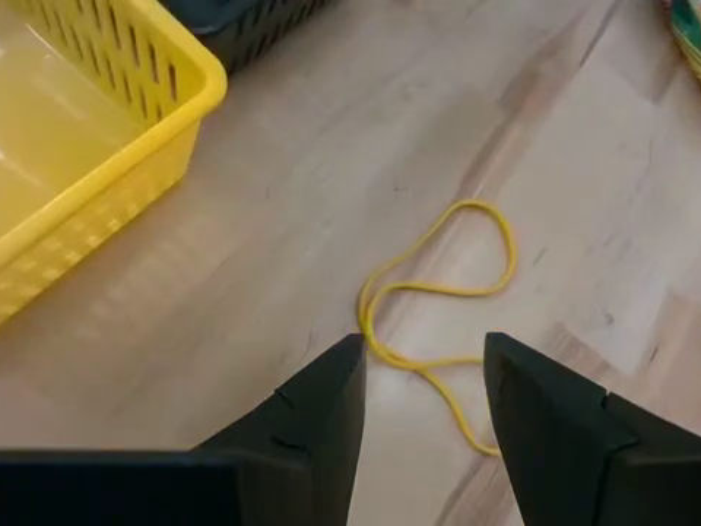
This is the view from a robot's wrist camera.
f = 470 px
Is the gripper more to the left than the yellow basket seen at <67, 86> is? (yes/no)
no
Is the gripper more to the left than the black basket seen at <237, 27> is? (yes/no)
no
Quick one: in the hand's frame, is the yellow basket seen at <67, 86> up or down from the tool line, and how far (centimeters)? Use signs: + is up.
5.9
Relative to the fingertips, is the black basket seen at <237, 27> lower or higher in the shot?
higher
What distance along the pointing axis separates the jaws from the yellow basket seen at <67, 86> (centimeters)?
6.6
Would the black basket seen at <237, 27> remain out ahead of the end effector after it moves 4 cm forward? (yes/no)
yes
